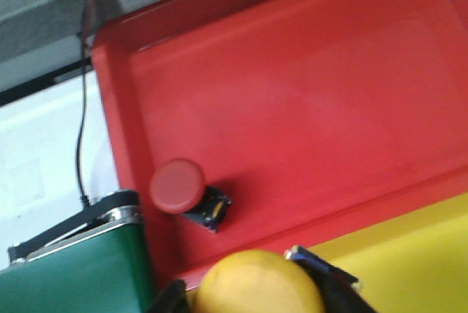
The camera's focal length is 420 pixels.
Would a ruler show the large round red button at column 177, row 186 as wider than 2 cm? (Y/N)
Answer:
Y
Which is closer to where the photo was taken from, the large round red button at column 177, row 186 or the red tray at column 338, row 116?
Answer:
The large round red button
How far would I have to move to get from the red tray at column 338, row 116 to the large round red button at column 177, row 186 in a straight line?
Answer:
Roughly 16 cm
